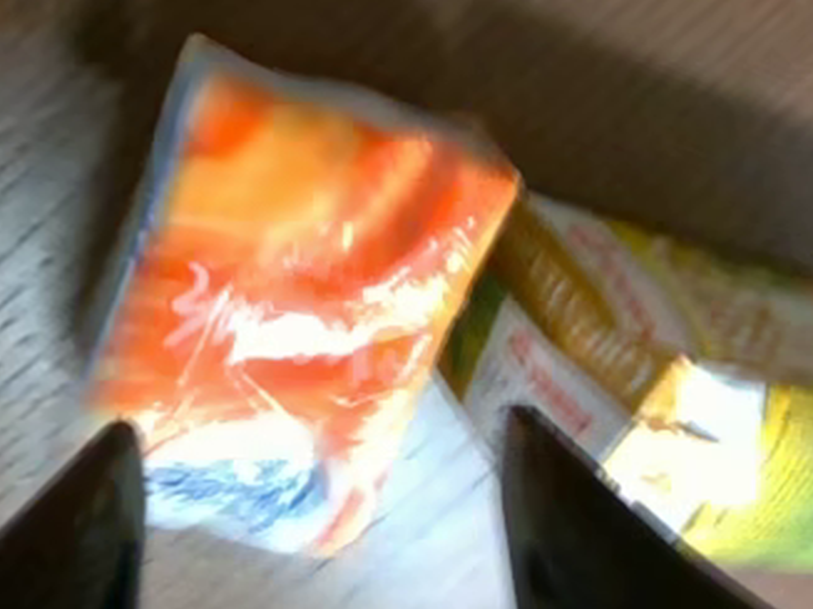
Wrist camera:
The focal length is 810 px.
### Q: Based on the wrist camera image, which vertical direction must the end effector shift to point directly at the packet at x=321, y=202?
Up

